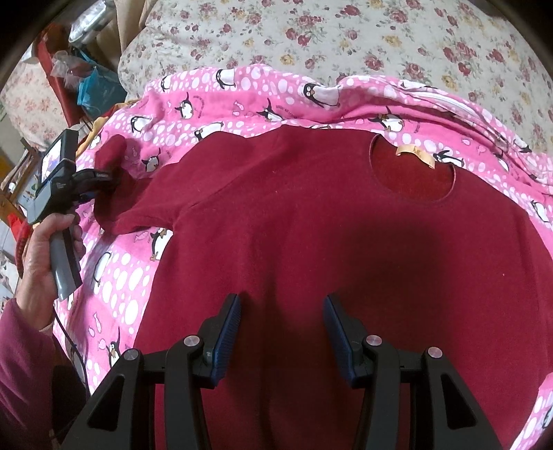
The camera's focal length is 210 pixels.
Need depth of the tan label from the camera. ~0.184 m
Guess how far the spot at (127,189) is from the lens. ~0.300 m
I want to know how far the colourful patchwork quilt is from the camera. No colourful patchwork quilt in view, so I can't say.
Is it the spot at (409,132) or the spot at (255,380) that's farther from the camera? The spot at (409,132)
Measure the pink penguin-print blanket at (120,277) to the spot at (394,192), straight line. ~0.291 m
